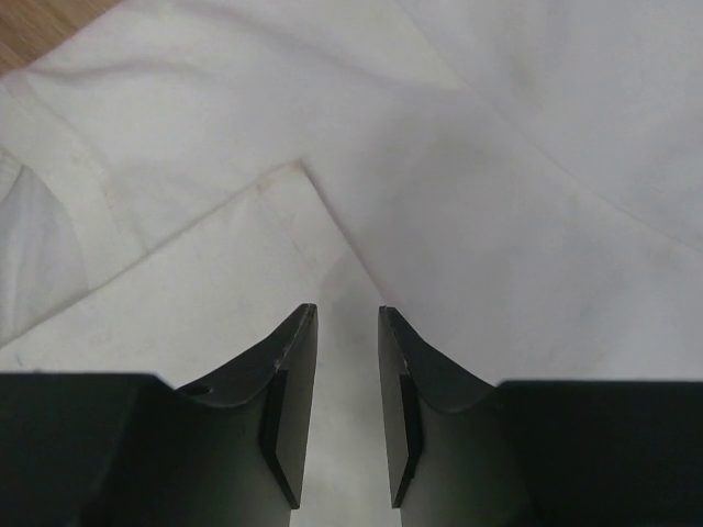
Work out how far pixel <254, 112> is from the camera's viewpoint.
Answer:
6.6 inches
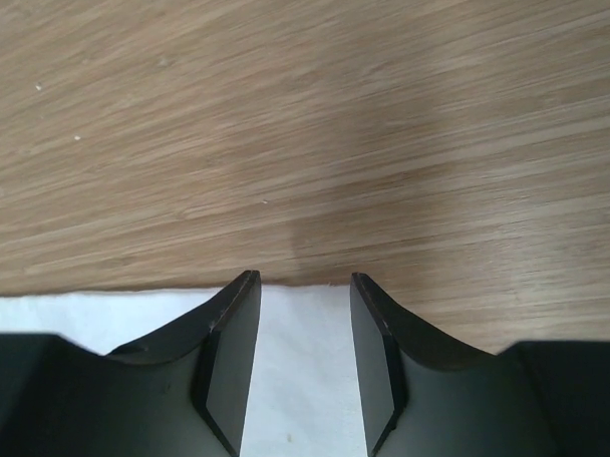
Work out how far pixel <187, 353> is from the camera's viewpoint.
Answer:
2.6 inches
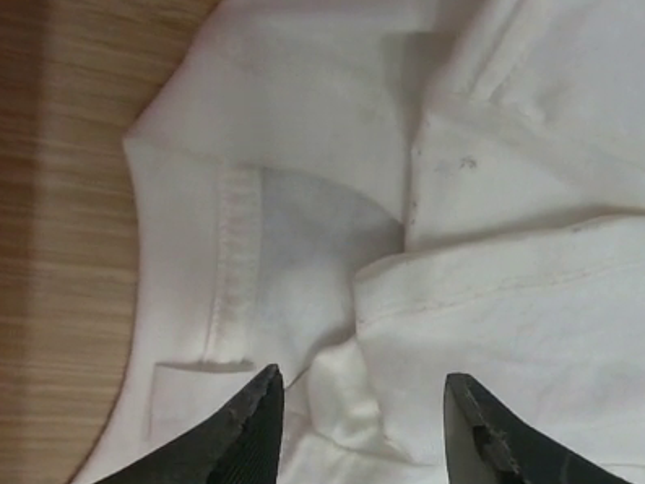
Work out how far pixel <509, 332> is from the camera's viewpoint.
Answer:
7.2 inches
